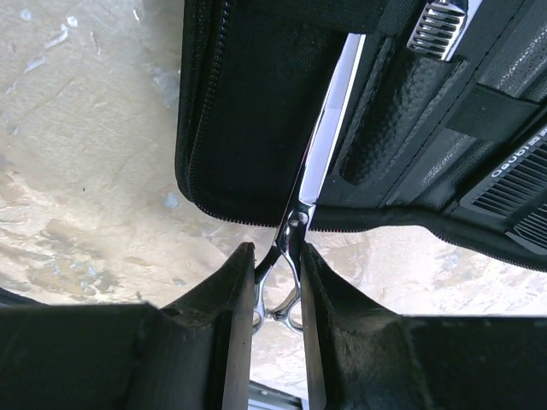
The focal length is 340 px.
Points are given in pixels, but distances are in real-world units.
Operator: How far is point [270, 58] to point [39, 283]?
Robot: about 16.3 centimeters
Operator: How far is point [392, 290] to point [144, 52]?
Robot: about 22.6 centimeters
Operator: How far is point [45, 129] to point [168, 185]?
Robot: about 4.4 centimeters
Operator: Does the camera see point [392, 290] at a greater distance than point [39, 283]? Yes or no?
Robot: yes
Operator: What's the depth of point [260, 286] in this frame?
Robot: about 15.3 centimeters
